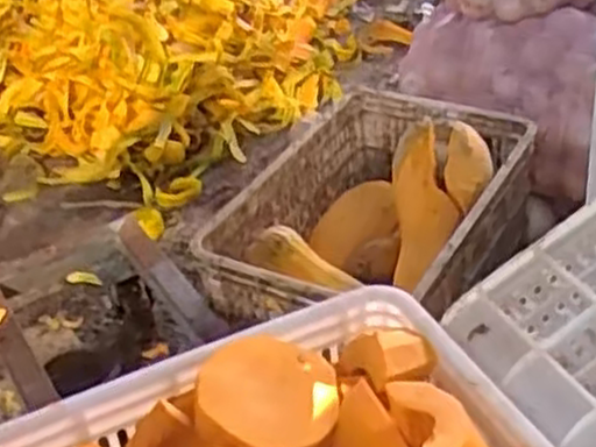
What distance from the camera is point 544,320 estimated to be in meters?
0.828

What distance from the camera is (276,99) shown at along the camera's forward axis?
1.950 metres

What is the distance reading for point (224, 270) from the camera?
1.240 meters

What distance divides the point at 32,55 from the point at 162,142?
403 millimetres

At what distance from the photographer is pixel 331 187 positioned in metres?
1.525

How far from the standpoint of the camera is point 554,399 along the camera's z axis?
2.297 feet

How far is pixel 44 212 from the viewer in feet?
5.944

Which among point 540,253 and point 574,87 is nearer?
point 540,253

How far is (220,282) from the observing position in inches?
49.45

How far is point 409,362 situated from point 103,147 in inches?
49.01

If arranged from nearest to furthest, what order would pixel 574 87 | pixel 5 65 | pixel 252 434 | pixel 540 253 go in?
pixel 252 434, pixel 540 253, pixel 574 87, pixel 5 65

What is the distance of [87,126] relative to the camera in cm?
191.2

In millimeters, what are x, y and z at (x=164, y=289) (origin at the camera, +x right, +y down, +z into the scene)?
(-191, 94, 1306)

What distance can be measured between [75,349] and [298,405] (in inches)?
33.11

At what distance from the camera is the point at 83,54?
6.423ft

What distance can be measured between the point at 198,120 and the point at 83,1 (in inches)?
15.25

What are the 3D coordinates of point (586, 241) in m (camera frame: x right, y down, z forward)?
(0.266, 0.017, 0.810)

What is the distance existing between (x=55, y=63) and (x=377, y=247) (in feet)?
3.113

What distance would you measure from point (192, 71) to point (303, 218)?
0.599 metres

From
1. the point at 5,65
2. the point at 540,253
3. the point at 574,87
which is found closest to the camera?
the point at 540,253

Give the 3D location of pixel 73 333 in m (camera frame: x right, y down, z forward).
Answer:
(-0.375, 0.185, 1.538)

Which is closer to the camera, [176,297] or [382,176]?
[176,297]

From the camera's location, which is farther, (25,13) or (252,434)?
(25,13)
